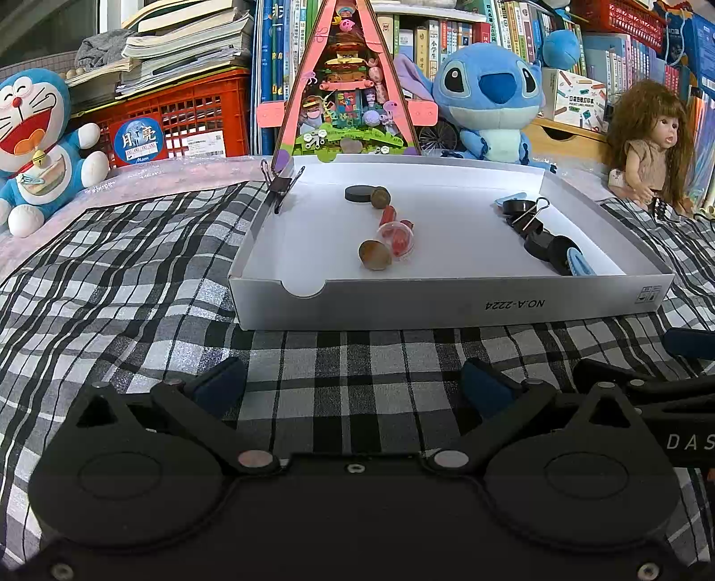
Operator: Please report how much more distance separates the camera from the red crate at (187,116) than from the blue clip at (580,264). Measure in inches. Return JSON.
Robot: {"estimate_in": 8.2}
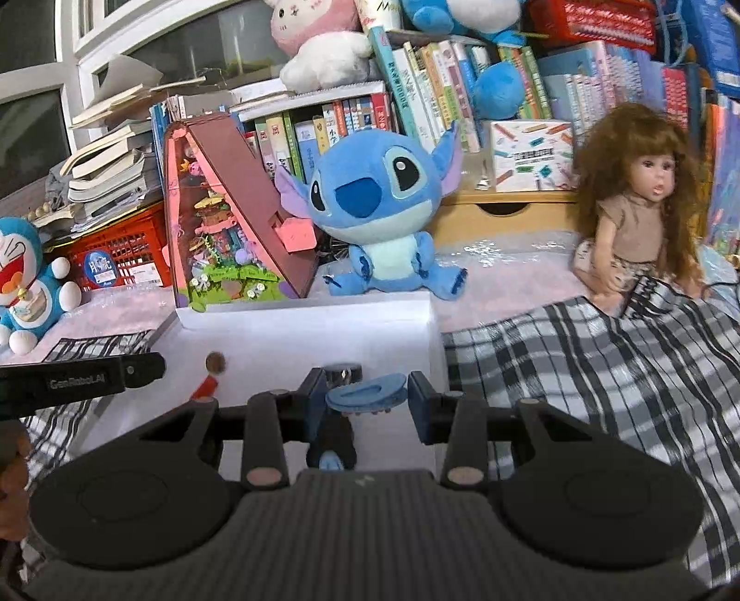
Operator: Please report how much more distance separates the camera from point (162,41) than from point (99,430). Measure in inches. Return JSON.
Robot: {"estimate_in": 12.5}
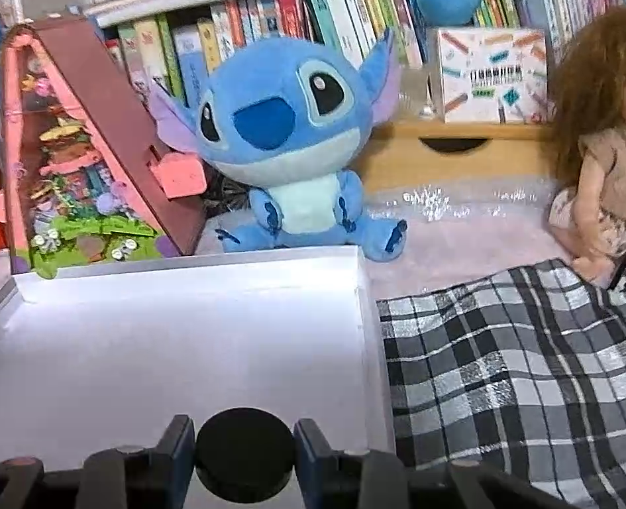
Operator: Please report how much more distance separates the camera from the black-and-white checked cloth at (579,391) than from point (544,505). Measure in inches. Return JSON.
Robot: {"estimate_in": 7.4}
